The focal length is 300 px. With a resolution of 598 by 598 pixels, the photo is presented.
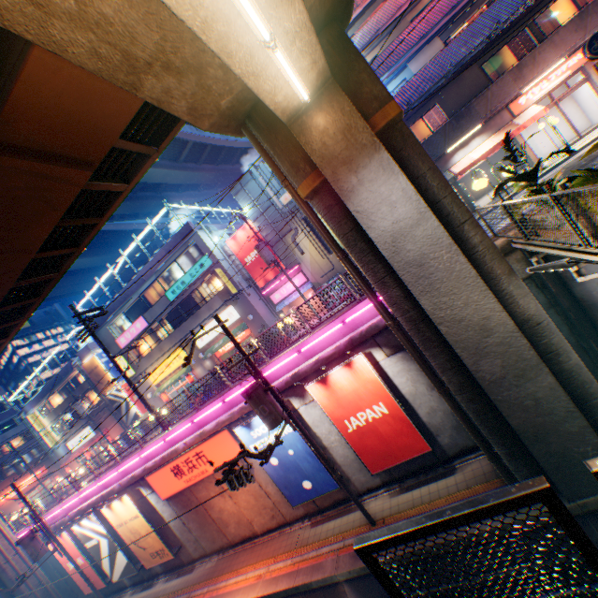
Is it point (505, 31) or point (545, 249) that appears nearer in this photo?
point (545, 249)

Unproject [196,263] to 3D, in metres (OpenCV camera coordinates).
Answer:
(-8.61, -3.00, 25.05)

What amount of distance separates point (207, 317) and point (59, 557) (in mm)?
18397

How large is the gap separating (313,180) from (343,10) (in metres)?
3.93

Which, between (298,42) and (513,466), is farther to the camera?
(513,466)

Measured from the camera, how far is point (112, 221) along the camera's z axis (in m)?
38.7

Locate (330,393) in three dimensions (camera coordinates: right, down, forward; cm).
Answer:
(122, 362, 1150)

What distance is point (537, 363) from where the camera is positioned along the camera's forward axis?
24.4ft

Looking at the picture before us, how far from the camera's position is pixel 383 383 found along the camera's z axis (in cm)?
1085

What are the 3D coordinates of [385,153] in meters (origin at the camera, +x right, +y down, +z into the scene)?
(2.10, -3.56, 7.28)

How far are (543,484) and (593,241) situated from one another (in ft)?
20.3

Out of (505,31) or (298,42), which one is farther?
(505,31)

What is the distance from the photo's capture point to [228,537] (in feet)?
52.1

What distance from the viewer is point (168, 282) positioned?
2711 cm

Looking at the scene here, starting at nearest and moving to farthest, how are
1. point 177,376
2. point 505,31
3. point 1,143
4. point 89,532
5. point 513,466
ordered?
point 1,143 < point 513,466 < point 505,31 < point 89,532 < point 177,376

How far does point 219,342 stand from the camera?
86.2 ft

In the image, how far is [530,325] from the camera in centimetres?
761

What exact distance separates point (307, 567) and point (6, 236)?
14714 millimetres

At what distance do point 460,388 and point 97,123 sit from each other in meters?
10.8

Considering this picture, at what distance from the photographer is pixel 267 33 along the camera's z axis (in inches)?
184

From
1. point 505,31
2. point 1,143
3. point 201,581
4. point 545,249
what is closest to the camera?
point 1,143

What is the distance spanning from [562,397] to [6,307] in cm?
1879

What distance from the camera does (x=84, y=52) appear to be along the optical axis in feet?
13.1
